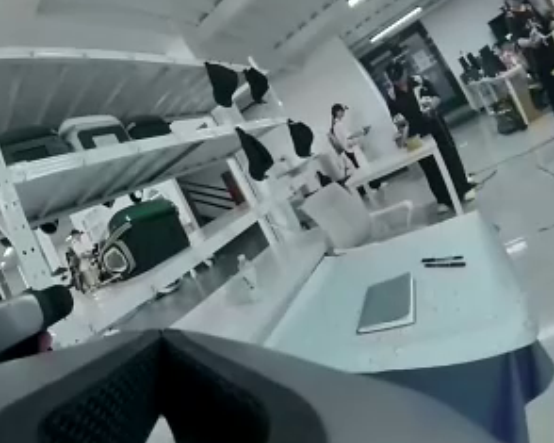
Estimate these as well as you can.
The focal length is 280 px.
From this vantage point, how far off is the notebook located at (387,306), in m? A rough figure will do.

0.84 m

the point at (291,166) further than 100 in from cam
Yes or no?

Yes

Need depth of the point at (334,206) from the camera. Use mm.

1949 mm

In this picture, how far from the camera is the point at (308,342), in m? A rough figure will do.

0.86 m

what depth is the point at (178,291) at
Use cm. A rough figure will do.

383 cm

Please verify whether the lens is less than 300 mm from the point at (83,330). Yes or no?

No

